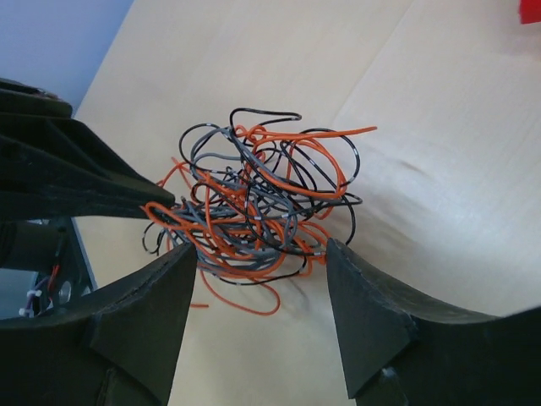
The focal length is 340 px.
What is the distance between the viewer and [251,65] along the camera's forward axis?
309mm

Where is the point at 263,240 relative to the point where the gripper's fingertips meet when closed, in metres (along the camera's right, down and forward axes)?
(0.000, 0.000, 0.033)

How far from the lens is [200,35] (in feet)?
1.277

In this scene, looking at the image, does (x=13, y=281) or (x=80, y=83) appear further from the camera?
(x=80, y=83)

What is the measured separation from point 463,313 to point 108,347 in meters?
0.076

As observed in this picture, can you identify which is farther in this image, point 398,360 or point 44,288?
point 44,288

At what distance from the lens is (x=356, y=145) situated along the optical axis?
21.4 centimetres

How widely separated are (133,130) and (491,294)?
0.427m

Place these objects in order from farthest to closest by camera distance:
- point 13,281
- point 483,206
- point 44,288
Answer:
point 13,281
point 44,288
point 483,206

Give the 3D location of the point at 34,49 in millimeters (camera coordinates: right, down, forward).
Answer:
(-400, -262, 555)

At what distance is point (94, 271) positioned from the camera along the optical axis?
395mm

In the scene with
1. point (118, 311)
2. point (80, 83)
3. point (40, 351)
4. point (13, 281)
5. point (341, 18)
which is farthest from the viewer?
point (80, 83)

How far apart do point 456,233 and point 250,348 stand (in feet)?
0.482

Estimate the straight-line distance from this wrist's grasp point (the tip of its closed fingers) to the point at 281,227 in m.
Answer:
0.041

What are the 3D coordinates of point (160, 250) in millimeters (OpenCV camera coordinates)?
(-108, 44, 323)

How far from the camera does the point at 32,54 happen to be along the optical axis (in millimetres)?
558

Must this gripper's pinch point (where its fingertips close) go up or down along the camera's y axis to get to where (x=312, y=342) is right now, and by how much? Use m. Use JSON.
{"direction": "down", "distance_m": 0.062}

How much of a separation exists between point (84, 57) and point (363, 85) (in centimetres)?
58.1

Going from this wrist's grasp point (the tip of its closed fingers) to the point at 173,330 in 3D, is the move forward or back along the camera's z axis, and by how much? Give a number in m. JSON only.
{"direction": "back", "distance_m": 0.033}

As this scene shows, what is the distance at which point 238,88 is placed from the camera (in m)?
0.312

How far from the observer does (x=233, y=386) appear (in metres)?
0.224

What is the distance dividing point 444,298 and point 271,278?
0.107 metres

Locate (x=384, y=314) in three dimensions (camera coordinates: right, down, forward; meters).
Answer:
(0.025, 0.025, 0.075)

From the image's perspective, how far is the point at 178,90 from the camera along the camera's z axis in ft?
1.267

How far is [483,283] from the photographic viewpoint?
15.1 cm

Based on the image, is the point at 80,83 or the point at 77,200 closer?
the point at 77,200
